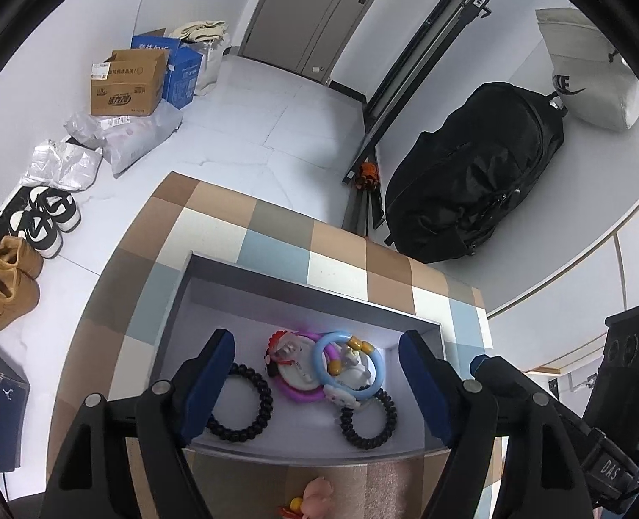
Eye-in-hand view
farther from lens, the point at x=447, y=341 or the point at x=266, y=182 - the point at x=266, y=182
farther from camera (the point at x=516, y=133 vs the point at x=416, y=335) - the point at x=516, y=133
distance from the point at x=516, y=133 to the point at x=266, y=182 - 31.7 inches
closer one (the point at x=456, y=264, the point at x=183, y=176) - the point at x=183, y=176
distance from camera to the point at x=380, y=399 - 7.1 inches
